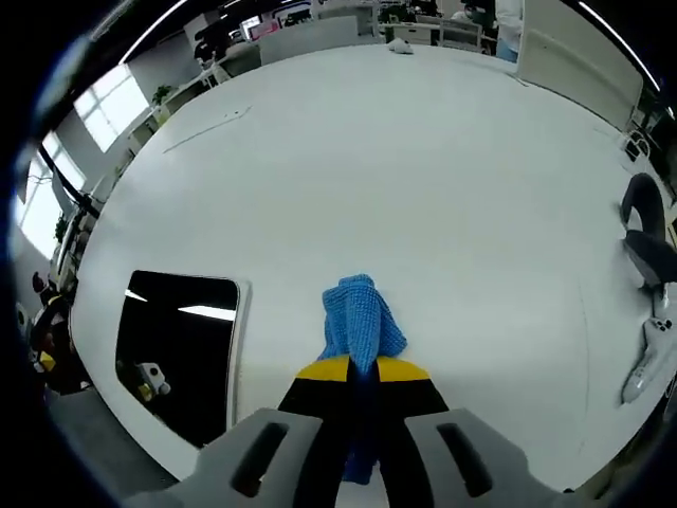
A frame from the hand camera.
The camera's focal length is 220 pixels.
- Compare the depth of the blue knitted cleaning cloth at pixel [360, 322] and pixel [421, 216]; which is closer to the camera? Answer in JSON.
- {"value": "blue knitted cleaning cloth at pixel [360, 322]"}
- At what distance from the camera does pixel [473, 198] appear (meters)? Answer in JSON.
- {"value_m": 0.177}
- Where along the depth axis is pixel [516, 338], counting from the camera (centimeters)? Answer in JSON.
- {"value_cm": 11.7}
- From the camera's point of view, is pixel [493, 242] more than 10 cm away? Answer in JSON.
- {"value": true}
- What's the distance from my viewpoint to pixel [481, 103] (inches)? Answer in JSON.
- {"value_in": 10.6}
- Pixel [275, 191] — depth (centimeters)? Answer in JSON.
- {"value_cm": 21.4}
